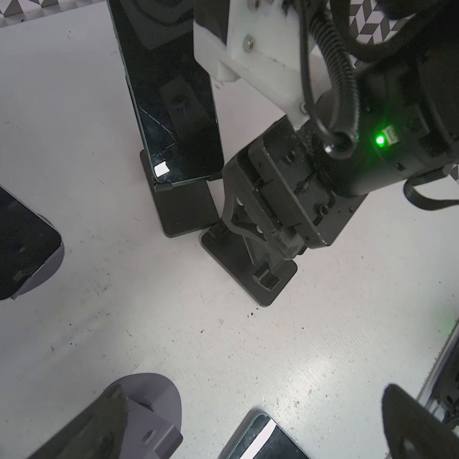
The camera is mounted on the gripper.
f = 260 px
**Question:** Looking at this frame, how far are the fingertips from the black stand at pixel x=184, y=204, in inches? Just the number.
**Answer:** 10.3

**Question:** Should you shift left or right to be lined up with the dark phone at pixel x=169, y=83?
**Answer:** left

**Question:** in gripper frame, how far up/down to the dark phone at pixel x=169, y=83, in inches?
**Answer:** 4.2 up

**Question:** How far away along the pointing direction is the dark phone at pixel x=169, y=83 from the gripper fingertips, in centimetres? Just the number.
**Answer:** 20.6

